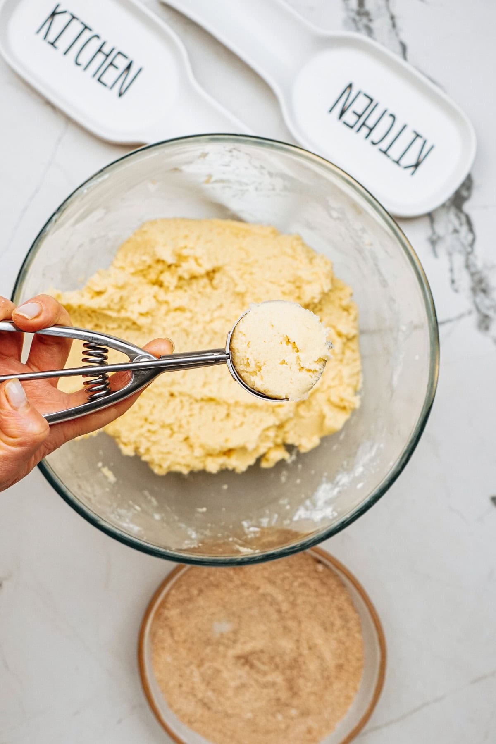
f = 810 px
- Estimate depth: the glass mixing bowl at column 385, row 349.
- ~44.8 centimetres
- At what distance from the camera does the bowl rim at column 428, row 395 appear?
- ~41.4 centimetres
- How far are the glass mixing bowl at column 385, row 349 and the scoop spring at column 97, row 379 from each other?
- ~16.8 centimetres
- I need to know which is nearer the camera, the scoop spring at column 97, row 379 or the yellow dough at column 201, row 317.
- the scoop spring
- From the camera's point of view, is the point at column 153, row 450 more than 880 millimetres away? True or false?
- false
